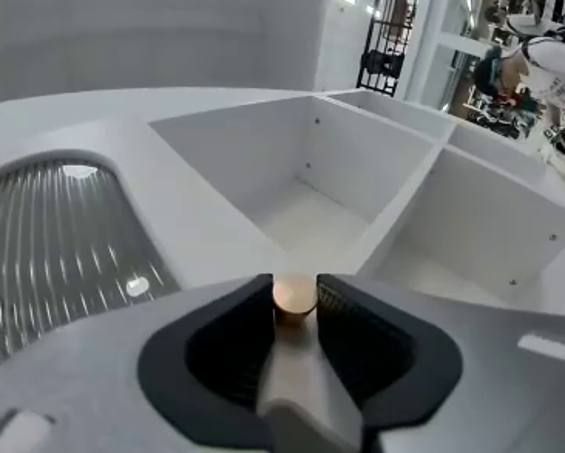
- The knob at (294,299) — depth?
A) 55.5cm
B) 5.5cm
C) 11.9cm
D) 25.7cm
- C) 11.9cm
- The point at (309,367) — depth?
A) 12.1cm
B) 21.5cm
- A) 12.1cm
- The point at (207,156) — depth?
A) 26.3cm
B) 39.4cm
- B) 39.4cm
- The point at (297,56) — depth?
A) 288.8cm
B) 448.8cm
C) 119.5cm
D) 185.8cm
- B) 448.8cm
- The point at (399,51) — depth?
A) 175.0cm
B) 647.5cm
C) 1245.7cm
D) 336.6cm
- D) 336.6cm
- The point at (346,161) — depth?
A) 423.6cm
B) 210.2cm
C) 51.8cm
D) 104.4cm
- C) 51.8cm
